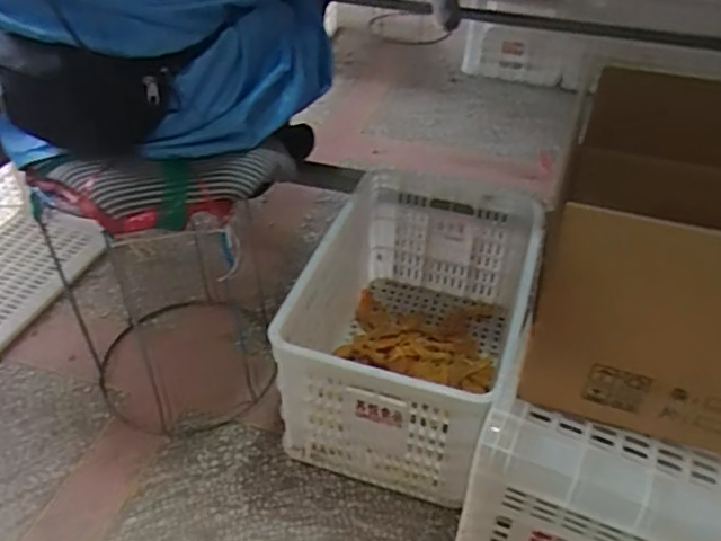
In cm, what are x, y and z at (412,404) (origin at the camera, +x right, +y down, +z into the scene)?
(7.7, 19.6, 96.0)

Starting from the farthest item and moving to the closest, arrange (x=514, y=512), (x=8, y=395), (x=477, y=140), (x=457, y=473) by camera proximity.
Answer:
(x=477, y=140) > (x=8, y=395) > (x=457, y=473) > (x=514, y=512)

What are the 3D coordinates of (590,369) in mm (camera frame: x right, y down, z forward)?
(261, 112, 739)

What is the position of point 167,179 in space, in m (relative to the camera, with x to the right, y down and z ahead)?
(-0.267, -0.125, 0.902)

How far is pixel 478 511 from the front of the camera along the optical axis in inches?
33.64

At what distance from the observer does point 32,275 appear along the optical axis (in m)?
1.49

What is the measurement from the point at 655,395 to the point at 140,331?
103.4 cm

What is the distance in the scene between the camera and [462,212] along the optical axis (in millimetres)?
1362

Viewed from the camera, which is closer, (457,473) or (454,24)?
(457,473)

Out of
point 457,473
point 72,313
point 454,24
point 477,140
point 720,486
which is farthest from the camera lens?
point 454,24

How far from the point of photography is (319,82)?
40.34 inches

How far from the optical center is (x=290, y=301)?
1016mm

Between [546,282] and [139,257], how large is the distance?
1.10 m

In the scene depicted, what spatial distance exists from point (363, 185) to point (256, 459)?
1.861ft

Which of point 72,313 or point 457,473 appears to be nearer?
point 457,473

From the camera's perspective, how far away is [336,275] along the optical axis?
50.82 inches

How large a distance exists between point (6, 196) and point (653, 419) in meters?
1.55

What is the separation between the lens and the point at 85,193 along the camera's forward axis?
87.9 cm

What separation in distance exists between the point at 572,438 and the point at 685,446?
13.2 centimetres

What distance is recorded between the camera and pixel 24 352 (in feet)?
4.41

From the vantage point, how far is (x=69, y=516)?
1.08 meters

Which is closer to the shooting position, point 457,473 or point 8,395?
point 457,473

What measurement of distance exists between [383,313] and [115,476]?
2.039ft
